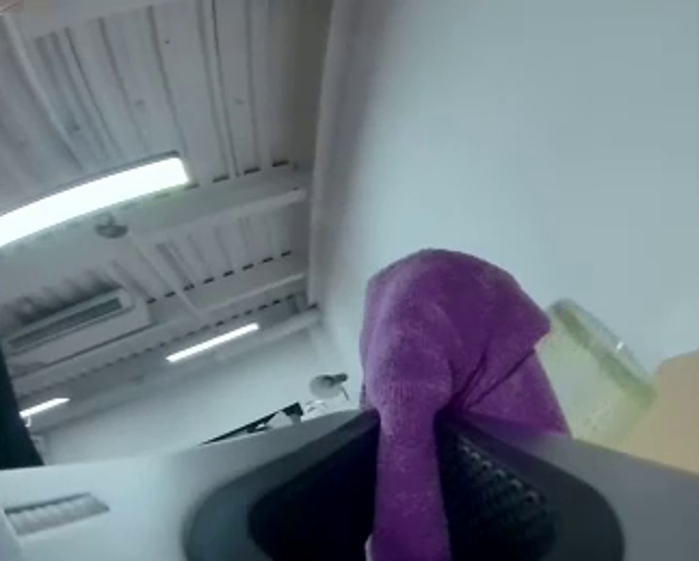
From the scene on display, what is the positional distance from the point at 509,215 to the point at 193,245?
269.9 cm

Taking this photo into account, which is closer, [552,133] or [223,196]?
[552,133]

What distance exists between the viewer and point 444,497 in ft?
0.306

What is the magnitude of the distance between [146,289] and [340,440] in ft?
11.736

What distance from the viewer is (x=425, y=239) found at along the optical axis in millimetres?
1419

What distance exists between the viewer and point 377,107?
52.91 inches

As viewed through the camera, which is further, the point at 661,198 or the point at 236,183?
the point at 236,183

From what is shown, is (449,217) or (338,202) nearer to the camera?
(449,217)

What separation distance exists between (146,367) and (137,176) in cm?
302.6

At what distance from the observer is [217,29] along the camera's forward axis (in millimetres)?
1351

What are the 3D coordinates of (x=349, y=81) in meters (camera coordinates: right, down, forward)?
(-0.030, -0.991, 1.490)

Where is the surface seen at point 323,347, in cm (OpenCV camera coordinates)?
(-34.8, 87.6, 435.0)

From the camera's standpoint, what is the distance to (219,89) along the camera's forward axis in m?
1.674

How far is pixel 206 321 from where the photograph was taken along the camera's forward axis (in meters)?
3.750

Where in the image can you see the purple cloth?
(453,334)

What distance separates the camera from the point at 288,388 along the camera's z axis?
416.7 cm

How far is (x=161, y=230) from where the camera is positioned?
2212mm

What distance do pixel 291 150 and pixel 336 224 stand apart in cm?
63.9
